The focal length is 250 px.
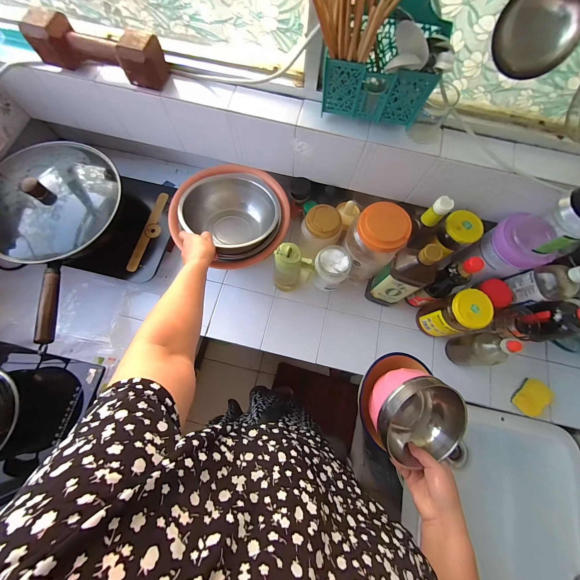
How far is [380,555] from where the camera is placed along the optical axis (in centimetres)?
24.5

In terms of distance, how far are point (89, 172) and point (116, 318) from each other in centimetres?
47.1

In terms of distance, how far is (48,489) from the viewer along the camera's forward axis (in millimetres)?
163

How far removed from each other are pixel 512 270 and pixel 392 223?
32.2 centimetres

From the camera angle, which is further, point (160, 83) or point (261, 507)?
point (160, 83)

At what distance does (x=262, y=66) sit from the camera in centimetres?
52.4

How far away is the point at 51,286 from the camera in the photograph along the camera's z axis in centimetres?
55.0

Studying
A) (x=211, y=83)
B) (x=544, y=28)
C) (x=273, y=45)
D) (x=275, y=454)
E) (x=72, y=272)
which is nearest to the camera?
(x=275, y=454)

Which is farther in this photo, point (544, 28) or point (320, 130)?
point (320, 130)

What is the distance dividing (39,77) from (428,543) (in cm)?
114.2

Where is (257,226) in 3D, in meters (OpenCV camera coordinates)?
(-0.089, -0.175, 0.690)

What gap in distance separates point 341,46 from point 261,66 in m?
0.219

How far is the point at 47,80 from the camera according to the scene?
563 millimetres

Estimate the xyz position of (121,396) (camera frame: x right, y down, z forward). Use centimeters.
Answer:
(-16.2, 10.2, 24.2)

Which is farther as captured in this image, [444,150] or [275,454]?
[444,150]

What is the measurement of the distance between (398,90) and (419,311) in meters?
0.511

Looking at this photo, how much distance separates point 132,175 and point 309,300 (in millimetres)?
641

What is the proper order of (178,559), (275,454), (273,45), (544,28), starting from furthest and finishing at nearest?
(273,45) > (544,28) > (275,454) > (178,559)

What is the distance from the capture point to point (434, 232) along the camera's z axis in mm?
616

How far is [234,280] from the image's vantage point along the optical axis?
72.1 cm

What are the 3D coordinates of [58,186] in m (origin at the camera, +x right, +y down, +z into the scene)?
(-0.660, -0.295, 0.716)

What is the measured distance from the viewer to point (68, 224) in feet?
2.425

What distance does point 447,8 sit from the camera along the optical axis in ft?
1.283
